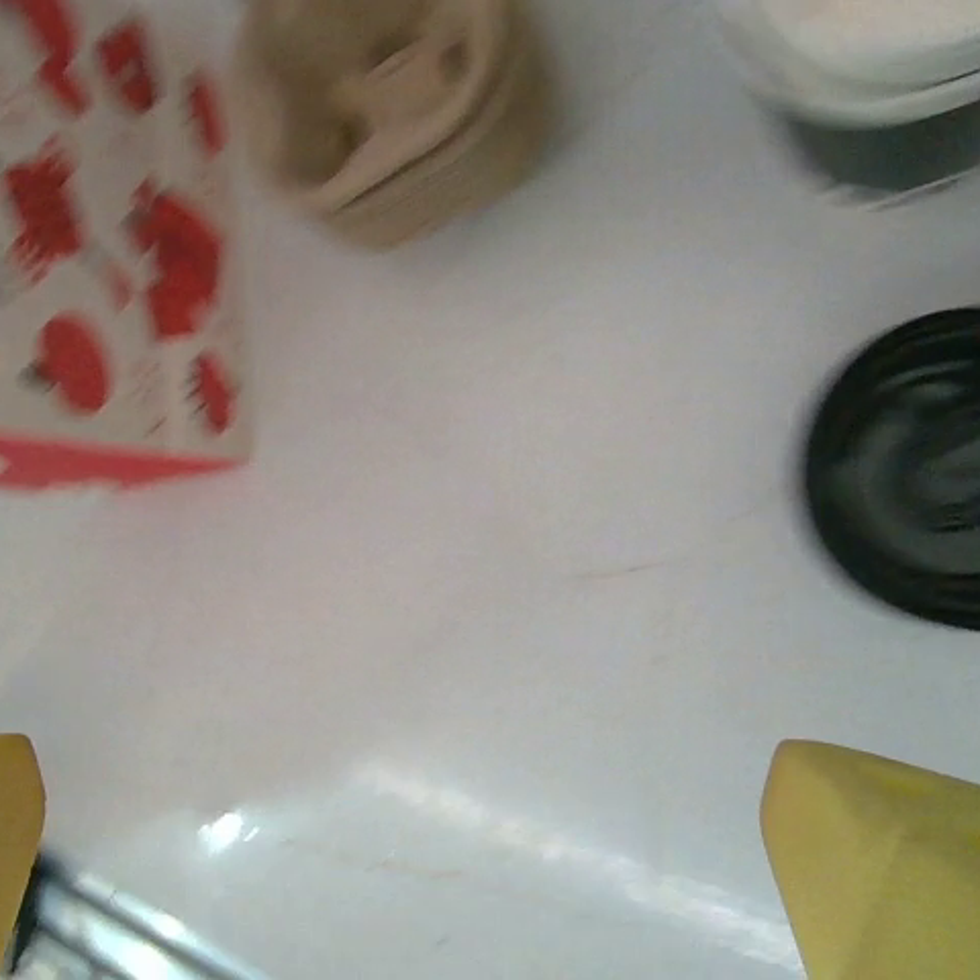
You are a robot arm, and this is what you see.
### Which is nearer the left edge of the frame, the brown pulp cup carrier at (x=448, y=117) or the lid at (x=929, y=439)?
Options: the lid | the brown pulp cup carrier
the brown pulp cup carrier

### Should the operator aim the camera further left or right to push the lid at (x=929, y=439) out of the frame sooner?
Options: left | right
left

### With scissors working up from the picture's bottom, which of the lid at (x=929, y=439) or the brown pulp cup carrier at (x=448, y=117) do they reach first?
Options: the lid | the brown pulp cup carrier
the lid

